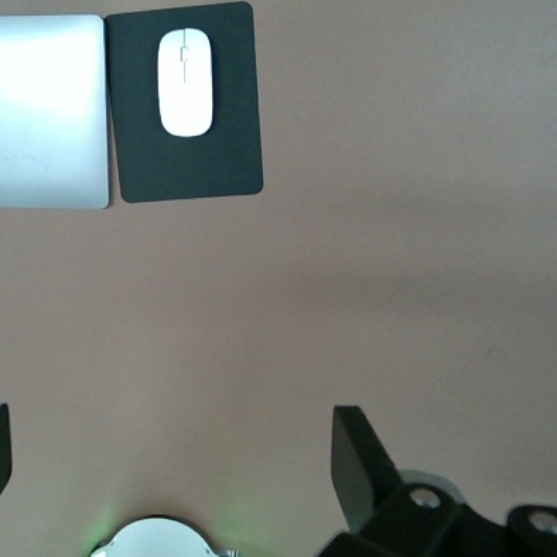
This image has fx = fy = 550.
longest dimension the mouse
A) 11 cm B) 19 cm C) 7 cm
A) 11 cm
What's the grasp width for the mouse?
A) 6 cm B) 9 cm
A) 6 cm
Distance of the mouse from the lens?
A) 92 cm B) 59 cm
B) 59 cm
